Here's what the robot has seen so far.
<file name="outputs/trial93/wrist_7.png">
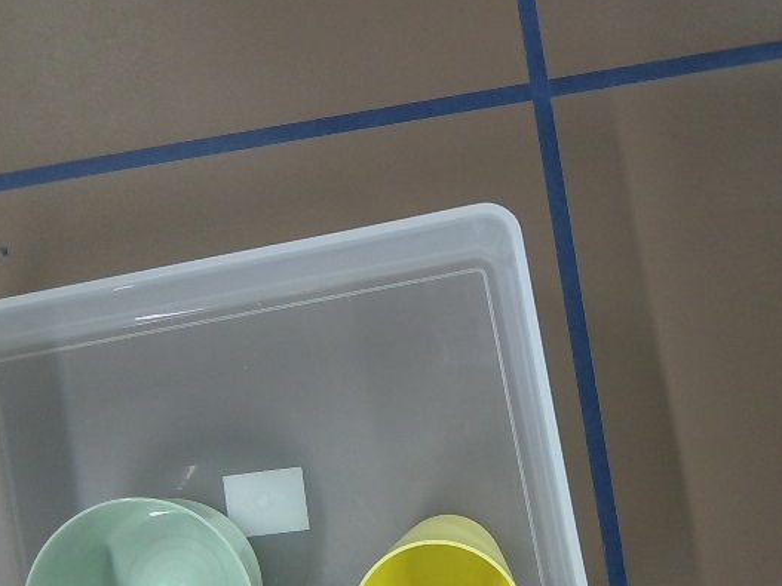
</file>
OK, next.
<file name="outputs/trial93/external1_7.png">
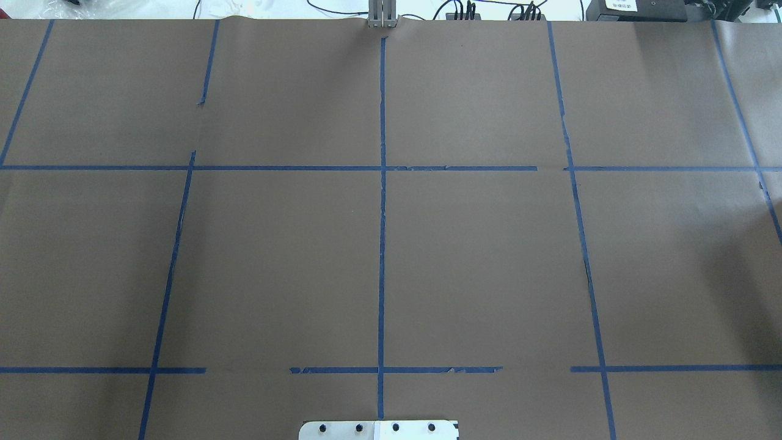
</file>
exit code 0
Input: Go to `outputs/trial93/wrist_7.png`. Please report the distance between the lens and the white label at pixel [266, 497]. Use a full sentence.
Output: The distance from the camera to the white label at pixel [266, 497] is 38.8 centimeters.
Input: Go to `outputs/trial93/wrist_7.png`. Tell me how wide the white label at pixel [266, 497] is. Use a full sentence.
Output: Side to side, the width of the white label at pixel [266, 497] is about 4.7 centimeters.
